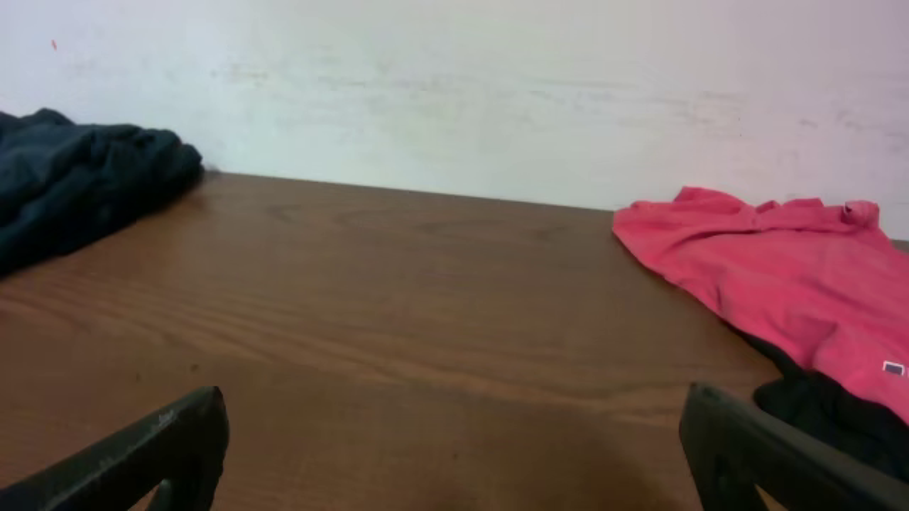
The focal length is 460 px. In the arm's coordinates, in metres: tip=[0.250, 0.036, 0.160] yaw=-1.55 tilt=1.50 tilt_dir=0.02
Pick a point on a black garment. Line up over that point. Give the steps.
Black garment: pixel (840, 412)
Going straight down, the gripper lands: below the image
Error right in the image ≈ 0.243 m
Error up in the image ≈ 0.138 m
Image right, in the arm's axes = (cos(yaw), sin(yaw)) = (cos(-1.55), sin(-1.55)) = (0.021, -1.000)
Image up, in the arm's axes = (-sin(yaw), cos(yaw)) = (1.000, 0.021)
Move = error right × image right + error up × image up = 0.243 × (0.021, -1.000) + 0.138 × (1.000, 0.021) = (0.143, -0.240) m
Goal = tip + move = (0.250, 0.036) + (0.143, -0.240) = (0.393, -0.204) m
Length of the move = √(0.143² + (-0.240)²) = 0.279 m
Lined up already (within 0.02 m)? 0.279 ≥ 0.02, so no
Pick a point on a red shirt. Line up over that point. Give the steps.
Red shirt: pixel (769, 270)
Going straight down, the gripper lands: below the image
Error right in the image ≈ 0.297 m
Error up in the image ≈ 0.306 m
Image right, in the arm's axes = (cos(yaw), sin(yaw)) = (cos(-1.55), sin(-1.55)) = (0.021, -1.000)
Image up, in the arm's axes = (-sin(yaw), cos(yaw)) = (1.000, 0.021)
Move = error right × image right + error up × image up = 0.297 × (0.021, -1.000) + 0.306 × (1.000, 0.021) = (0.312, -0.291) m
Goal = tip + move = (0.250, 0.036) + (0.312, -0.291) = (0.562, -0.255) m
Length of the move = √(0.312² + (-0.291)²) = 0.427 m
Lined up already (within 0.02 m)? 0.427 ≥ 0.02, so no
